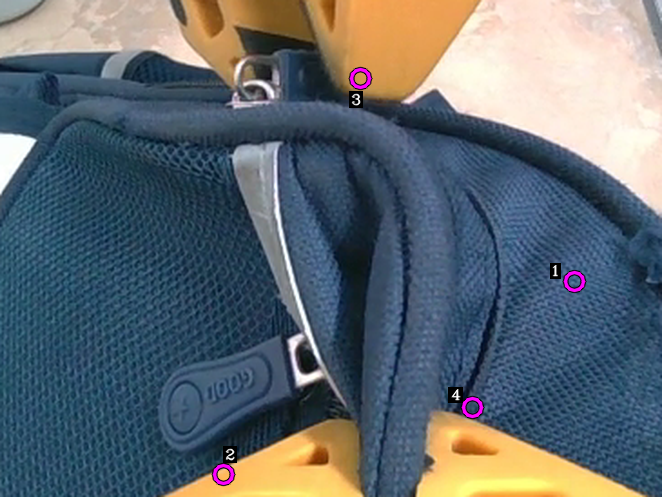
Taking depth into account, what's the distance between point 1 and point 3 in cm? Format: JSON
{"answer_cm": 4.5}
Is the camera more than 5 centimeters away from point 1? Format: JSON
{"answer": true}
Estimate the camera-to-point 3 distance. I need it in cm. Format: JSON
{"answer_cm": 10.4}
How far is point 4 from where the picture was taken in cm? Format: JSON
{"answer_cm": 10.1}
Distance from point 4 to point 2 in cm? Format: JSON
{"answer_cm": 3.8}
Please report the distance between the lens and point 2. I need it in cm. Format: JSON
{"answer_cm": 7.8}
